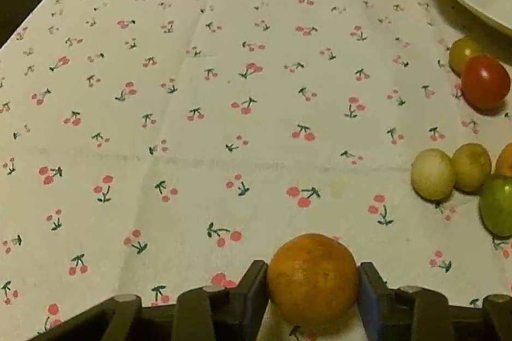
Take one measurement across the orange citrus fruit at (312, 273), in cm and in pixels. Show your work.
Actual size ≈ 3.5 cm
Edges: (312, 233), (312, 327)
Size in the image = 327 − 233 = 94 px
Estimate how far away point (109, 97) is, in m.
0.245
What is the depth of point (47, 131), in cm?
22.3
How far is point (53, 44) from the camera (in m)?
0.274
